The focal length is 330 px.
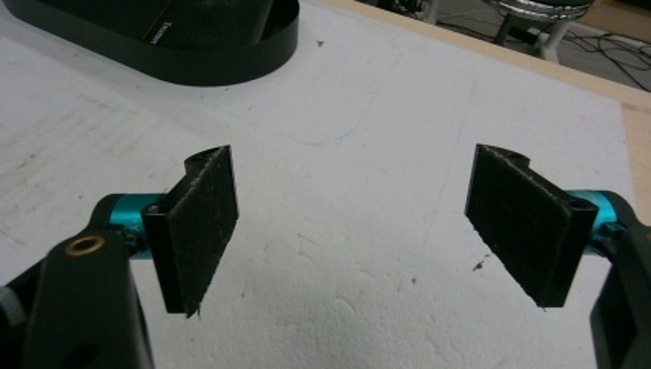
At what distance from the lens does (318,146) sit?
22.6 centimetres

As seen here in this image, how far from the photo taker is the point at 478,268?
0.587ft

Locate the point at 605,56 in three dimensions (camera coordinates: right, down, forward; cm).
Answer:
(138.5, -63.1, 163.6)

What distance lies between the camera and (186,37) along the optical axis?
28.9 cm

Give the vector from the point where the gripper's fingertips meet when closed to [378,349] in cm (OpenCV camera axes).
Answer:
(1.5, 6.8, 3.7)

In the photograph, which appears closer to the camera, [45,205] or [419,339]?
[419,339]

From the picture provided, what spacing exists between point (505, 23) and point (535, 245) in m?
1.110

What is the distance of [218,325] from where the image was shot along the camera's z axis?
15.0 centimetres

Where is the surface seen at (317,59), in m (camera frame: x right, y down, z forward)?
(-0.007, -0.109, 0.293)

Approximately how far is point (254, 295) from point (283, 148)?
0.099 metres

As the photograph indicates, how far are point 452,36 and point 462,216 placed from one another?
0.232 metres

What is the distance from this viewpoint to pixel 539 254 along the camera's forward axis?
0.079 metres

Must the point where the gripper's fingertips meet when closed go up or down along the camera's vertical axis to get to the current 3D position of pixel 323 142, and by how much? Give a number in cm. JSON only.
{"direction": "up", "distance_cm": 3.5}

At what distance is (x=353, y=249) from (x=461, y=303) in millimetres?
60

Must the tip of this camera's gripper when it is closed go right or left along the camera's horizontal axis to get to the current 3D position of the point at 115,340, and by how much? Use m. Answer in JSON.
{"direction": "left", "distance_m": 0.039}

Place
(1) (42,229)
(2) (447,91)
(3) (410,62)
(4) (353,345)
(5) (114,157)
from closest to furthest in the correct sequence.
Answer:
(4) (353,345) < (1) (42,229) < (5) (114,157) < (2) (447,91) < (3) (410,62)

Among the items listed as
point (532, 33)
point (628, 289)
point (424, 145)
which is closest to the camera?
point (628, 289)

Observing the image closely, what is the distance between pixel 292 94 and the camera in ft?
0.849

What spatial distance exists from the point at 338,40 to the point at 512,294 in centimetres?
25.5

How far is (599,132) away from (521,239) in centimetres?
25.0

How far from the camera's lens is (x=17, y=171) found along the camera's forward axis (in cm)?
19.2

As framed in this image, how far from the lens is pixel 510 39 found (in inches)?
66.81

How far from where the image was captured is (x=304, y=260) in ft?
0.568

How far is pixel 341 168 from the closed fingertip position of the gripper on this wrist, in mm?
104

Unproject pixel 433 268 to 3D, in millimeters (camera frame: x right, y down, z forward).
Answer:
(58, 45, 177)

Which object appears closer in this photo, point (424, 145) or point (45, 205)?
point (45, 205)

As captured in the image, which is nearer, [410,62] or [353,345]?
[353,345]
